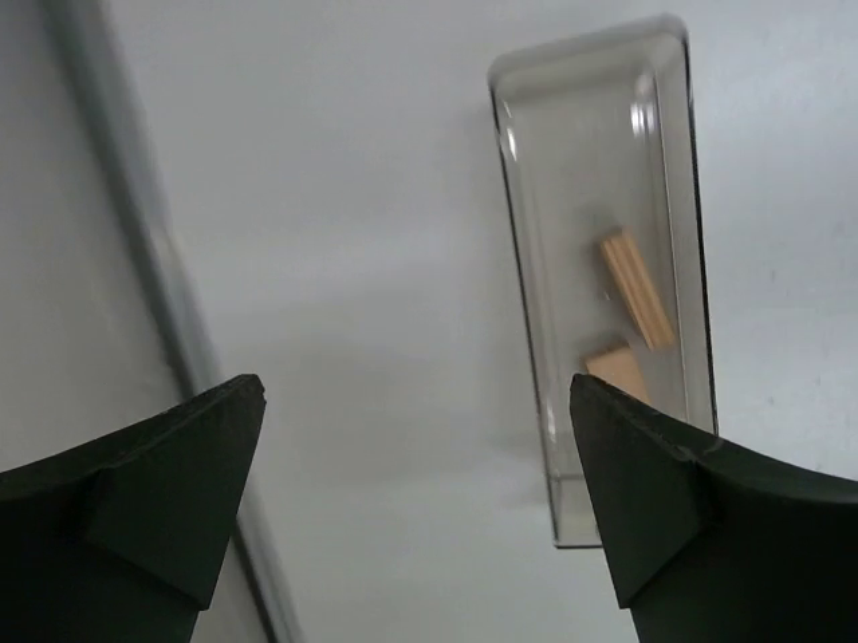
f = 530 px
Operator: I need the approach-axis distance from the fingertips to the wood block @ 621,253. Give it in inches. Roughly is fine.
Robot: about 5 in
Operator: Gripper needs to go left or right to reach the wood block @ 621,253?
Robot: right
